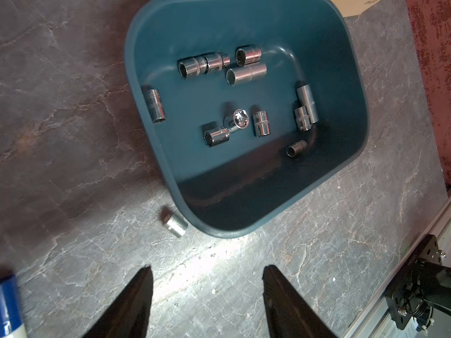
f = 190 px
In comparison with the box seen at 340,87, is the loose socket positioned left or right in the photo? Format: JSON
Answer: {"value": "left"}
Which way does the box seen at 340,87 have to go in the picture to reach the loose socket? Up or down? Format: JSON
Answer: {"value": "down"}
